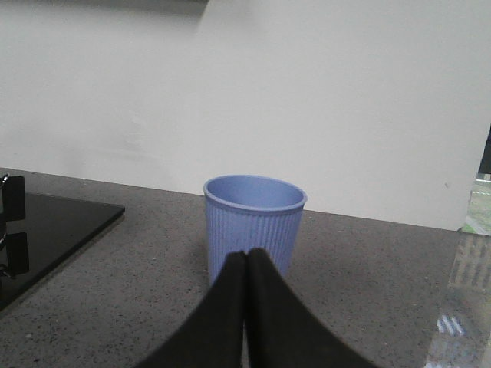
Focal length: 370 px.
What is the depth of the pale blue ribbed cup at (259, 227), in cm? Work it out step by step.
Actual span ~ 7.1 cm
Endpoints: (206, 230), (299, 225)
Span in pixels = sqrt((299 - 206)**2 + (230 - 225)**2) = 93 px
Distance from the camera = focal length * actual span / span in pixels = 370 * 7.1 / 93 = 28.2 cm
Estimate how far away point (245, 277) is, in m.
0.095
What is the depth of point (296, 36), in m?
0.515
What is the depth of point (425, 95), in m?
0.509
